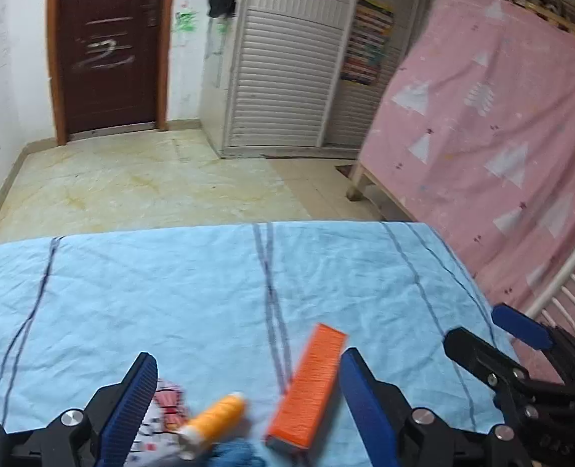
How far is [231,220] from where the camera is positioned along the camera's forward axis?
5.019ft

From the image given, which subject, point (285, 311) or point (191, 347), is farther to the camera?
point (285, 311)

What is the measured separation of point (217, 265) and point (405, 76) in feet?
5.464

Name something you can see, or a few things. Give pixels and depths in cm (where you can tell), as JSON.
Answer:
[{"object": "pink curtain", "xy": [520, 138]}, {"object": "tiled floor", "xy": [154, 183], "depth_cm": 165.7}, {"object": "light-blue sheet", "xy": [194, 288], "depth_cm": 23.9}, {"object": "orange box", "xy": [307, 388], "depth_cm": 17.3}, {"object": "crumpled patterned wrapper", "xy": [159, 433], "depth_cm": 12.0}, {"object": "orange thread spool", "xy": [214, 421]}]

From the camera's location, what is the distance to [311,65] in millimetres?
1826

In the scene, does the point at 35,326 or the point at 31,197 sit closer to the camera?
the point at 35,326

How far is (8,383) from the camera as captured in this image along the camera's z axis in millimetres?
128

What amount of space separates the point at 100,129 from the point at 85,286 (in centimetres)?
240.5

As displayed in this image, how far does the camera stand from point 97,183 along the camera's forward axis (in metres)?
1.557

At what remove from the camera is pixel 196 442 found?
0.119 metres

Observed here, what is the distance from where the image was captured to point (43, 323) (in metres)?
0.173

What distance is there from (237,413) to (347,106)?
237.1 centimetres

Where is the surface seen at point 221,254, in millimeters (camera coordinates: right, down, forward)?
(-60, 19, 275)

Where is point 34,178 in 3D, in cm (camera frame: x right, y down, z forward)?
(-162.0, -43.8, 149.9)

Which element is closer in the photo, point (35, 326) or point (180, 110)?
point (35, 326)

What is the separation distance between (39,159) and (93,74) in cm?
74.8

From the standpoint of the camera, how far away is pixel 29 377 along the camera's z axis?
139 millimetres

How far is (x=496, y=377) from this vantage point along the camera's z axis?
4.39 inches
